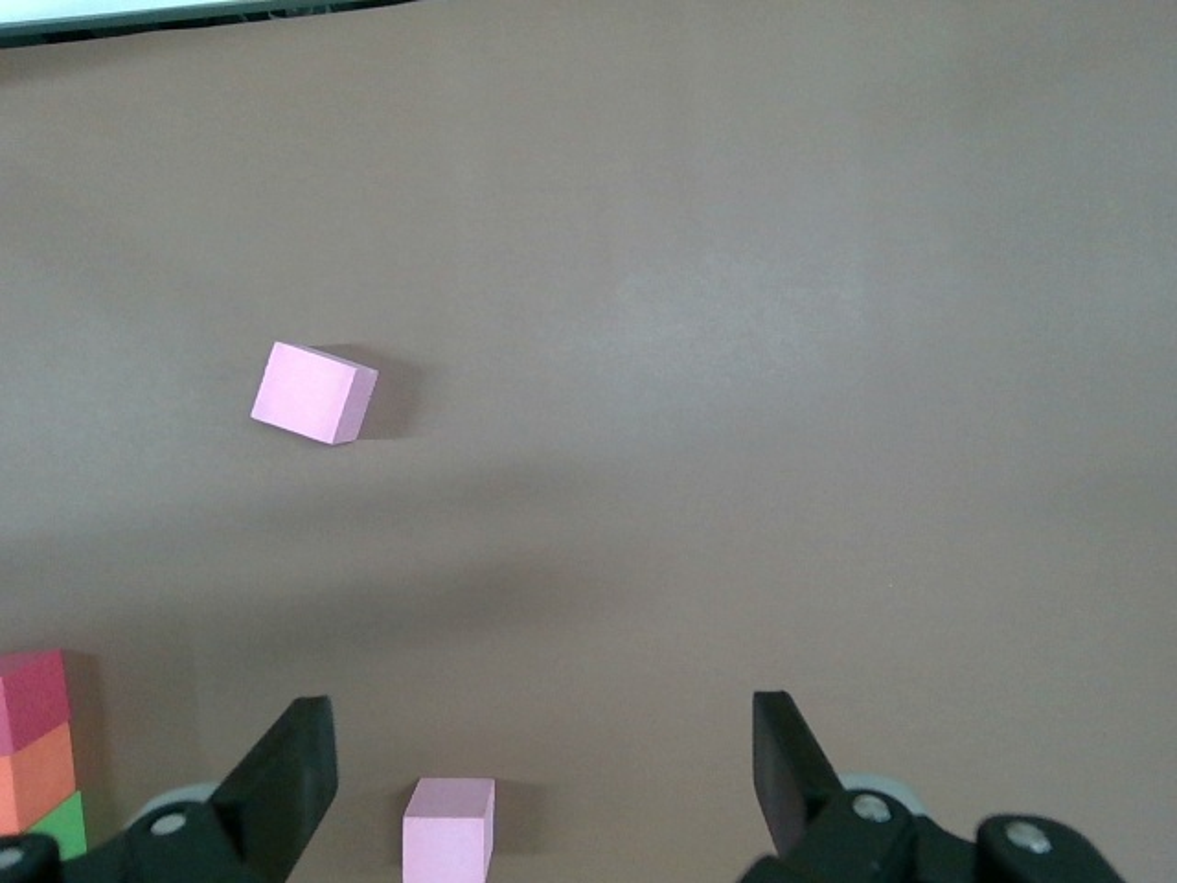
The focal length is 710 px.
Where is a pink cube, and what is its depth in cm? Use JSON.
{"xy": [317, 394], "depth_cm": 51.5}
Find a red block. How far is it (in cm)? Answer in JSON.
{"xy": [34, 703], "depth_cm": 55.5}
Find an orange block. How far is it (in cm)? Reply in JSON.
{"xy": [34, 773], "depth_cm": 54.9}
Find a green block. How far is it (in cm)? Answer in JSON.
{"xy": [63, 817], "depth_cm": 57.5}
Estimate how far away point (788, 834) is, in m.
0.12
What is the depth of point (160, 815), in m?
0.10
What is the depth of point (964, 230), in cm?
56.7
